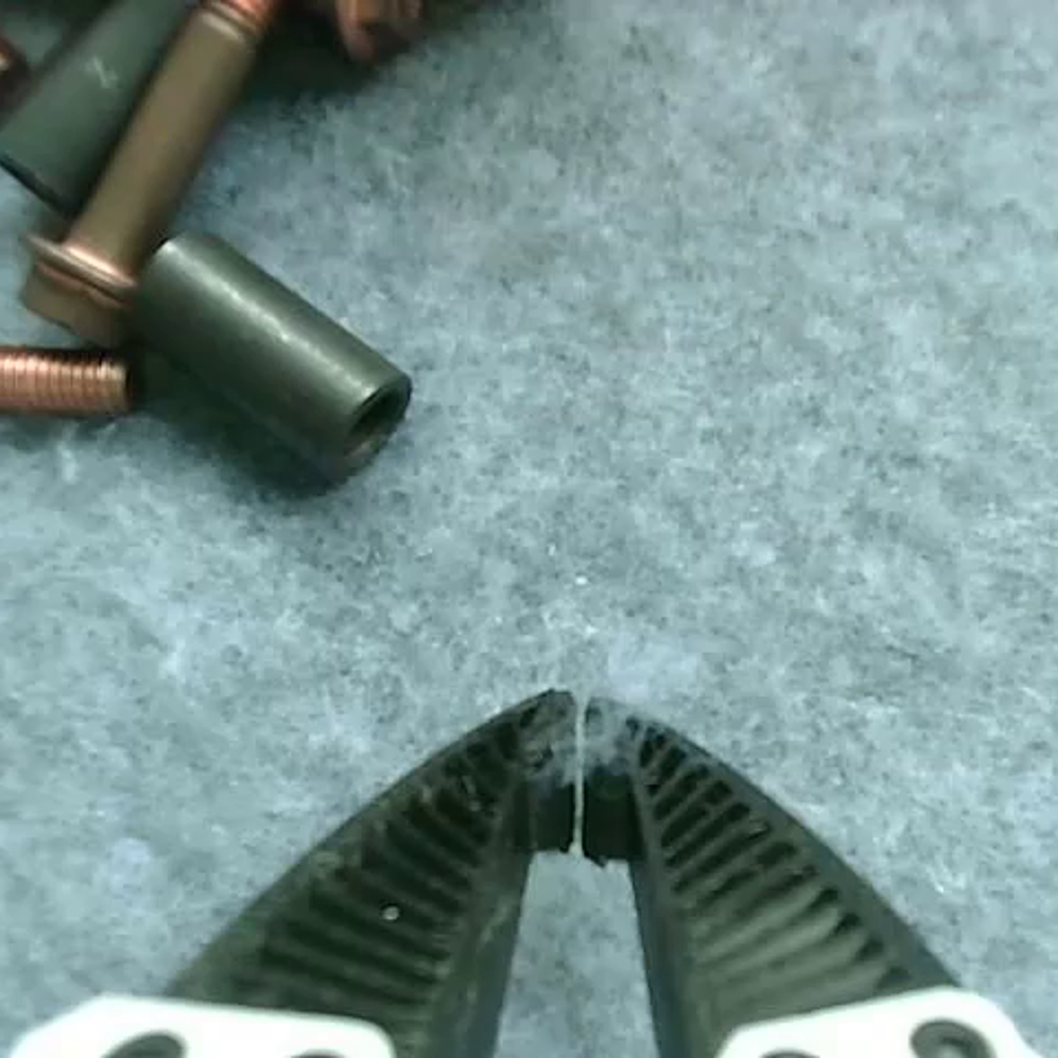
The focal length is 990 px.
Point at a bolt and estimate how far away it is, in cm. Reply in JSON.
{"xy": [80, 285], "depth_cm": 13.0}
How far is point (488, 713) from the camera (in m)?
0.14
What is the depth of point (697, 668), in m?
0.14
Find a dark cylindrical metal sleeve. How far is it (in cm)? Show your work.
Pixel: (212, 309)
Edges: (232, 400), (304, 300)
Apparent size = √((304 - 232)² + (400 - 300)²) = 123 px
True size ≈ 1.6 cm
Depth = focal length · true size / apparent size = 990 · 1.6 / 123 = 12.9 cm
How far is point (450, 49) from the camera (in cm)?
15.2
